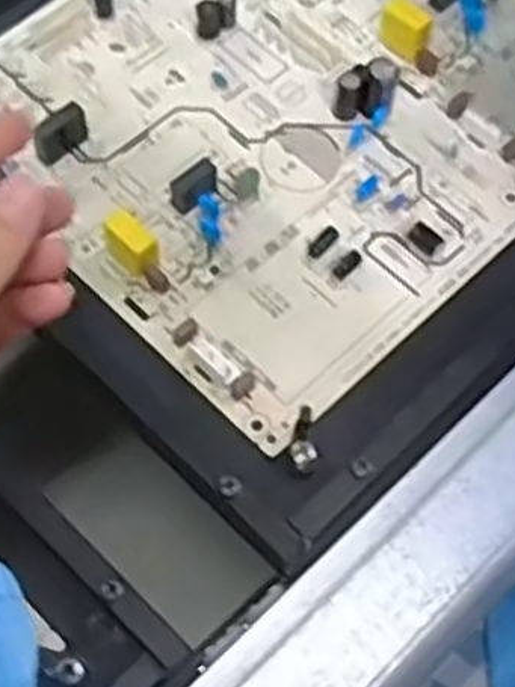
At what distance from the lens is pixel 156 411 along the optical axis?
12.81 inches

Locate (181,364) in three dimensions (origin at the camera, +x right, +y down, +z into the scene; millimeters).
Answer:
(-26, 8, 339)

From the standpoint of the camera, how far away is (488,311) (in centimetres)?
35.0

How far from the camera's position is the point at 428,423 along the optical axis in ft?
1.07

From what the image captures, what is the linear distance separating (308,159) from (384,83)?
1.53 inches

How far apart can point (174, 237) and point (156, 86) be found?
0.07 metres

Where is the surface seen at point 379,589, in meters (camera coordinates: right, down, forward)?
(0.037, 0.075, 0.293)

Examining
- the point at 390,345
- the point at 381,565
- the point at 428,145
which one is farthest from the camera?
the point at 428,145

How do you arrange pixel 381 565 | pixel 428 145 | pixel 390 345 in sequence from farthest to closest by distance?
pixel 428 145
pixel 390 345
pixel 381 565

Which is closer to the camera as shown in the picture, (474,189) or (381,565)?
(381,565)

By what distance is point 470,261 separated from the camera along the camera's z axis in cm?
36.3

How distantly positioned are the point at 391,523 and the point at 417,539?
10 mm

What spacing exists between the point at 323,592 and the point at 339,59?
217 millimetres

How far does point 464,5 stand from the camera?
0.41m

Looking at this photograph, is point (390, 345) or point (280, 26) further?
point (280, 26)

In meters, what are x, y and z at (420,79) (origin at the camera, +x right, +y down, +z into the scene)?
(0.065, -0.103, 0.401)

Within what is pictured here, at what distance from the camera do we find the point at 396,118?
0.39m

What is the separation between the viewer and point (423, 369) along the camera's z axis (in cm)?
34.0

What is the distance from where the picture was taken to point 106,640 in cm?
29.4

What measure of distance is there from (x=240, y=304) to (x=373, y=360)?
5.1 cm

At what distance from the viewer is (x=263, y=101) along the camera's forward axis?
0.40 meters

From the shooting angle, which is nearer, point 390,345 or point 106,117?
point 390,345

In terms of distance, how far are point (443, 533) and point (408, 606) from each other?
2.6 cm
